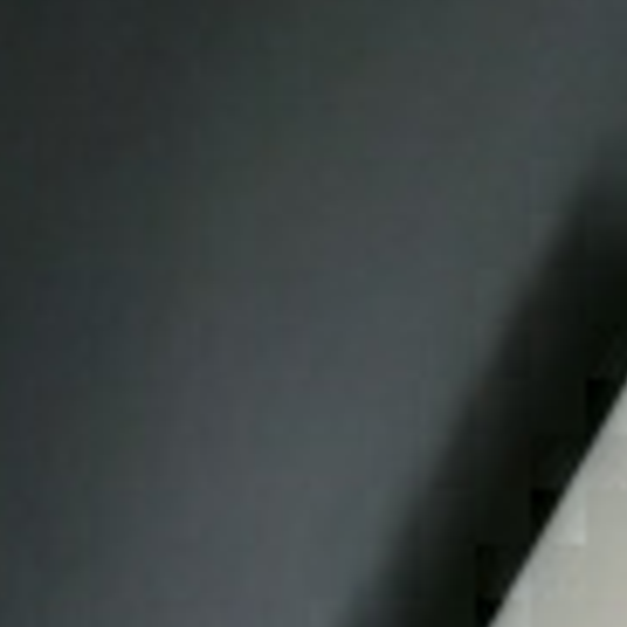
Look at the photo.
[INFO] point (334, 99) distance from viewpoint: 16 cm
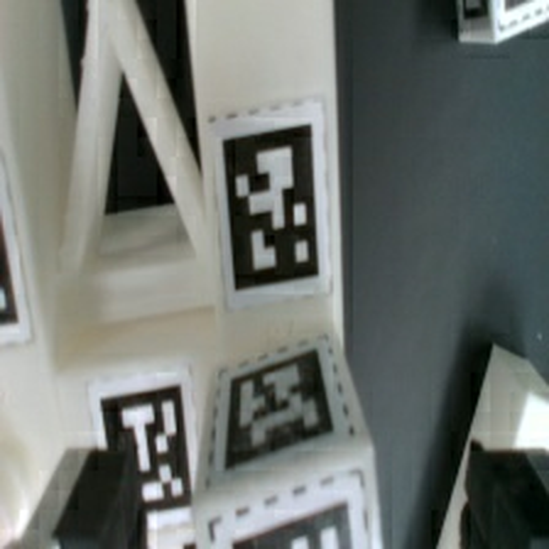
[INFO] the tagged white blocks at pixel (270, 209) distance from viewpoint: 10 cm
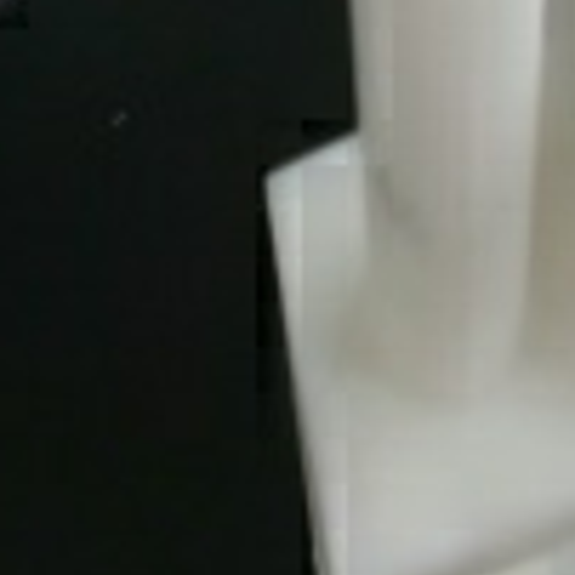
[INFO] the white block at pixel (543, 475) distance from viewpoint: 8 cm
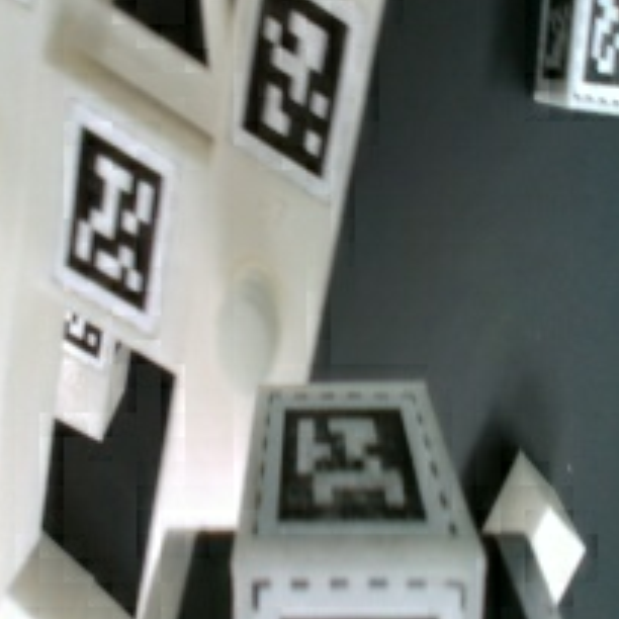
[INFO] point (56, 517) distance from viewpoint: 24 cm
